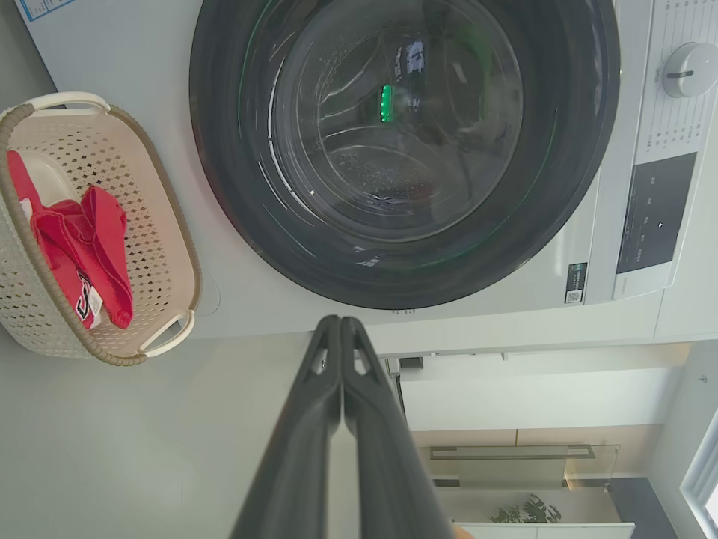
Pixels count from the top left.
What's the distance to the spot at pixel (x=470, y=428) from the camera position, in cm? 408.6 centimetres.
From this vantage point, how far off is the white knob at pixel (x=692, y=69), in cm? 43.4 centimetres.
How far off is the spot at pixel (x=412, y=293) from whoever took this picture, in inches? 20.8 inches.
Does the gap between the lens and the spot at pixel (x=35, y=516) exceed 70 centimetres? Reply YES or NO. NO.
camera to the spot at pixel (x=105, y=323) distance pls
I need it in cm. 43.0 centimetres.
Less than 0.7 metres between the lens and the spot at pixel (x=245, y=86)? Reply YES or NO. YES.
